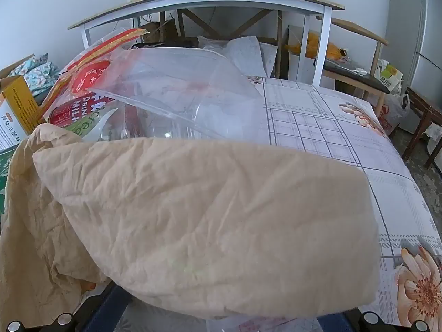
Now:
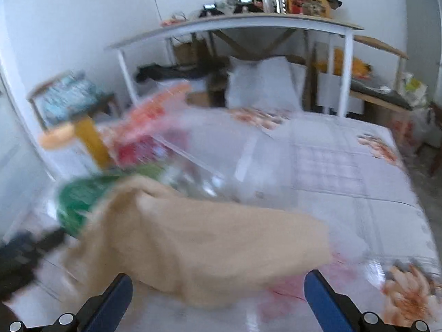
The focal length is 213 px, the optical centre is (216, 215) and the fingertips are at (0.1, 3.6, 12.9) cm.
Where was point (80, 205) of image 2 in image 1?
out of view
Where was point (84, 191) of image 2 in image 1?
[5, 164]
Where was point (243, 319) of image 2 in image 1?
out of view
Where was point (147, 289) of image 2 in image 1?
[78, 286]
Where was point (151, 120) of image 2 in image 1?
[94, 72]
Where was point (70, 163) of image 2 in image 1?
[0, 134]
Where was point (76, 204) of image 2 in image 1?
out of view
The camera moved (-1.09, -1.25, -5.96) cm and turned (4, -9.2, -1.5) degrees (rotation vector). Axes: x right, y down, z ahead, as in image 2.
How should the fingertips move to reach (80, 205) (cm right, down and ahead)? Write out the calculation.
In image 1: out of view, so can't triangulate
Estimated depth ≈ 17.9 cm
Right of the camera ≈ -13.5 cm
Down from the camera ≈ -1.0 cm
Offset = (right, down, depth) − fingertips = (-13.5, -1.0, 17.9) − (0.1, 3.6, 12.9) = (-13.6, -4.6, 5.0) cm
Between the fingers? no
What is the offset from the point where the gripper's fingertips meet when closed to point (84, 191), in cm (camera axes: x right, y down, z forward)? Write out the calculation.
In image 1: (5, 164)
Lens distortion: too large to triangulate
Estimated depth ≈ 18.3 cm
Right of the camera ≈ -13.3 cm
Down from the camera ≈ -2.4 cm
Offset = (right, down, depth) − fingertips = (-13.3, -2.4, 18.3) − (0.1, 3.6, 12.9) = (-13.4, -6.0, 5.4) cm
Between the fingers? no
